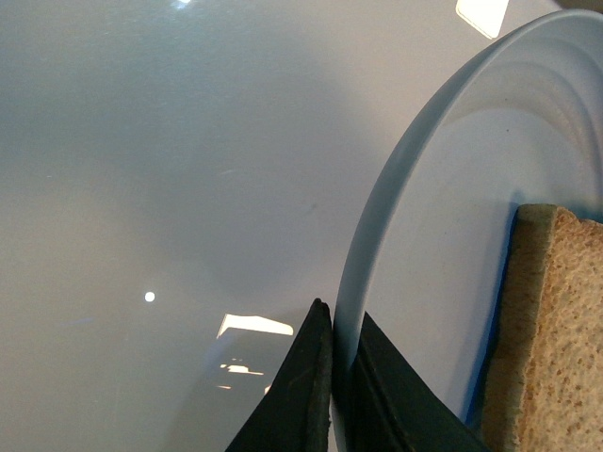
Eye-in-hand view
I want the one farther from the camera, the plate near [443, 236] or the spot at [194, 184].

the spot at [194, 184]

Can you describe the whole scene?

A pale plate with a piece of brown bread on it is at the right side of the view, with dark gripper fingers at its rim. The rest of the view is mostly a smooth, shiny grey surface with a few bright reflections.

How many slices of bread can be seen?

One slice.

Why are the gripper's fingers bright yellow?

The gripper's fingers are not yellow; they are black.

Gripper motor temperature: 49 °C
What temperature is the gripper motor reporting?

49 °C.

